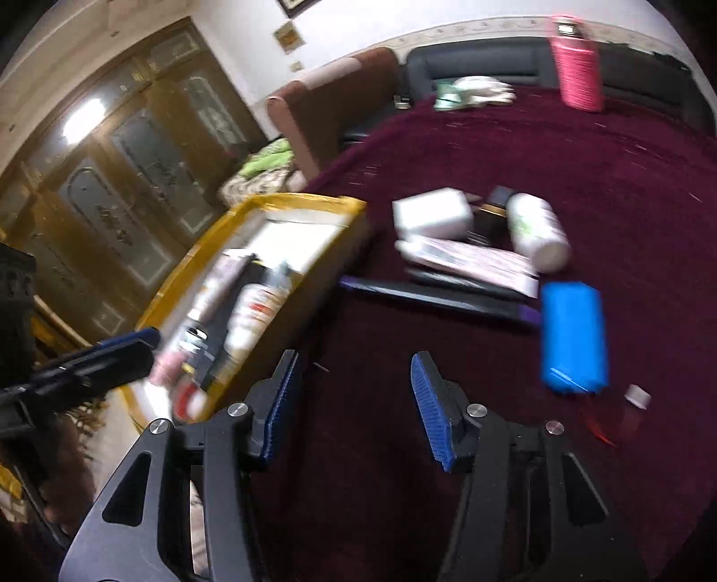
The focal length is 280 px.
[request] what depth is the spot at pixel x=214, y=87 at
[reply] 2.198 m
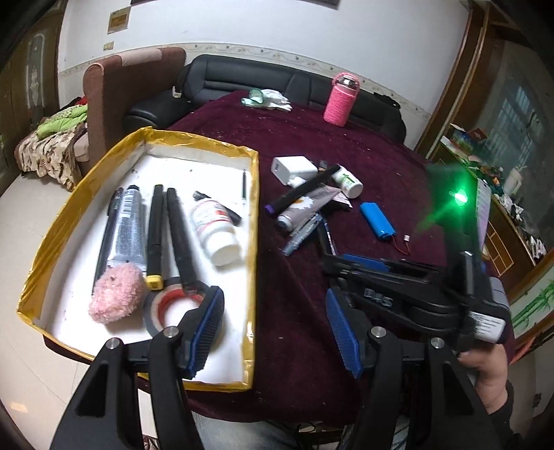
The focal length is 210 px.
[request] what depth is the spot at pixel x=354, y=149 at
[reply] 0.515 m
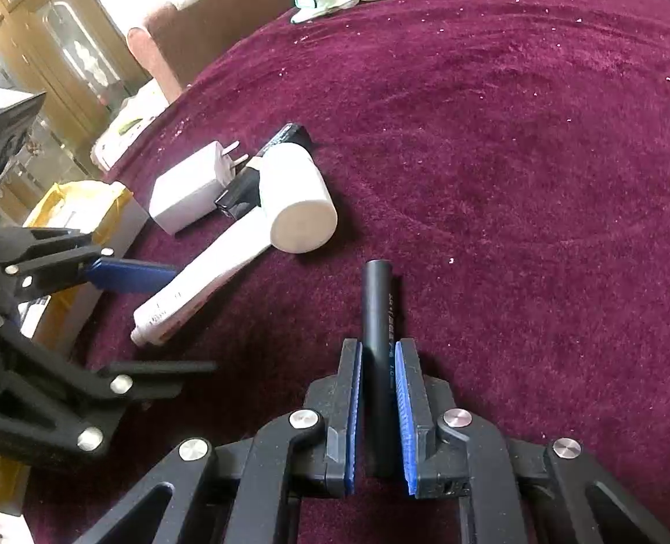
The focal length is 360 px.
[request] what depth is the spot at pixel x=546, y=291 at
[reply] 0.117 m
